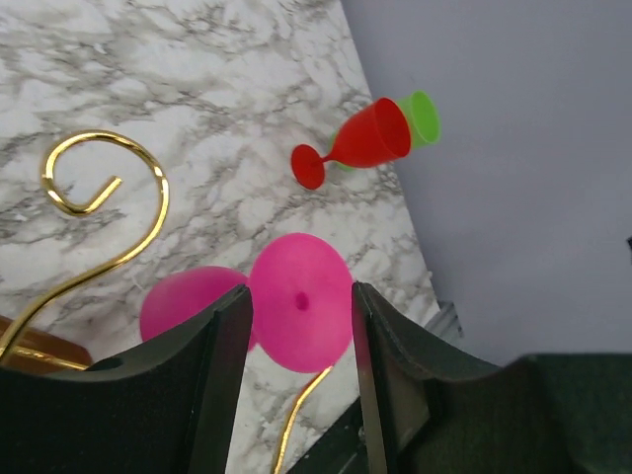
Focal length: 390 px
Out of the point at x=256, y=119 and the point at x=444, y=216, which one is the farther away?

the point at x=444, y=216

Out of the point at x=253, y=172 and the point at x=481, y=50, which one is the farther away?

the point at x=481, y=50

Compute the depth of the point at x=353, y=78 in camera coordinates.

75.2 cm

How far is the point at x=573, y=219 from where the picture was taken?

67.1 cm

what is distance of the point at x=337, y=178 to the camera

67.2 cm

